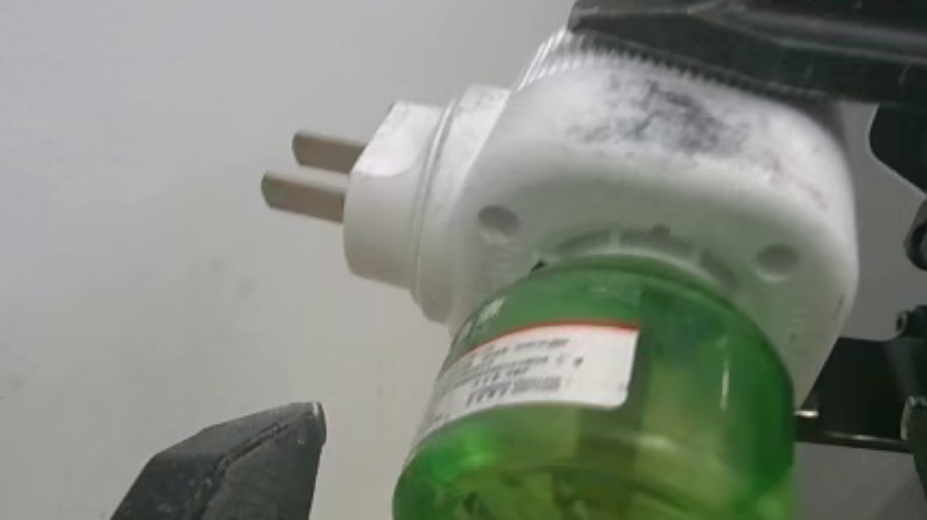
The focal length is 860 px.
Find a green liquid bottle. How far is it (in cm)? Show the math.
Position in the image: (595, 492)
Endpoints: (410, 460), (790, 460)
Span in pixels = 790 - 410 = 380 px
True span ≈ 3.9 cm
Depth = focal length * true span / span in pixels = 860 * 3.9 / 380 = 8.8 cm
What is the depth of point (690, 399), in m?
0.083
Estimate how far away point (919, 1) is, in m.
0.094
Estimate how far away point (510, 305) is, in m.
0.091
